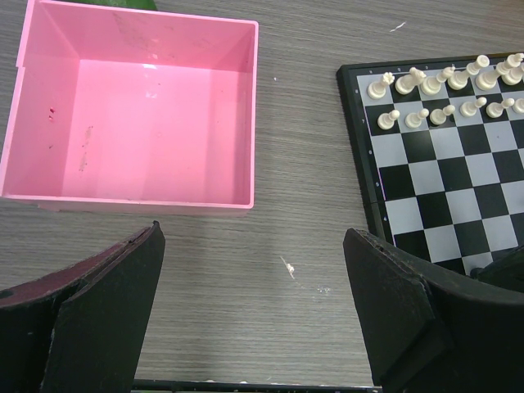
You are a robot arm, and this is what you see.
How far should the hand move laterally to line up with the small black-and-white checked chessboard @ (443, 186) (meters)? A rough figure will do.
right 0.18
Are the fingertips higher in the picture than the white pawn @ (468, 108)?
No
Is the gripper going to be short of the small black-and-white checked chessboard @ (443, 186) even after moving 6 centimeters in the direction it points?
Yes
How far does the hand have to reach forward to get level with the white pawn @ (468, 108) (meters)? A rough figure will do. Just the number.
0.19
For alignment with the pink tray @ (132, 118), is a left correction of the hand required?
Yes
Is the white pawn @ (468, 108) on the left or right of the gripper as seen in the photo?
right
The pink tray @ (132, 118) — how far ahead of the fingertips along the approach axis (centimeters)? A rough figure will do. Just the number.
16
